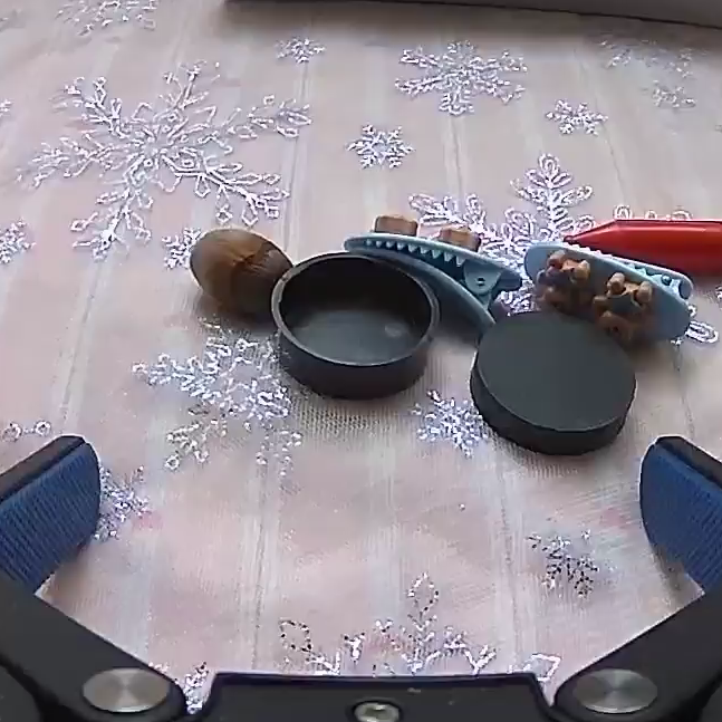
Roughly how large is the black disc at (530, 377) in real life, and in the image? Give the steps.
Actual span ~ 3.3 cm
Edge pixels: (475, 363), (631, 405)
Span in the image = sqrt((631 - 475)**2 + (405 - 363)**2) = 162 px
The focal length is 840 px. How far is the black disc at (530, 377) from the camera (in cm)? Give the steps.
Distance = focal length * actual span / span in the image = 840 * 3.3 / 162 = 17.1 cm
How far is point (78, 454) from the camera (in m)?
0.134
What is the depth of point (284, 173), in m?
0.222
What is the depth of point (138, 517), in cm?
14.5
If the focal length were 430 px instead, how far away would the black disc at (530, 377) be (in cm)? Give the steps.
Distance = focal length * actual span / span in the image = 430 * 3.3 / 162 = 8.8 cm
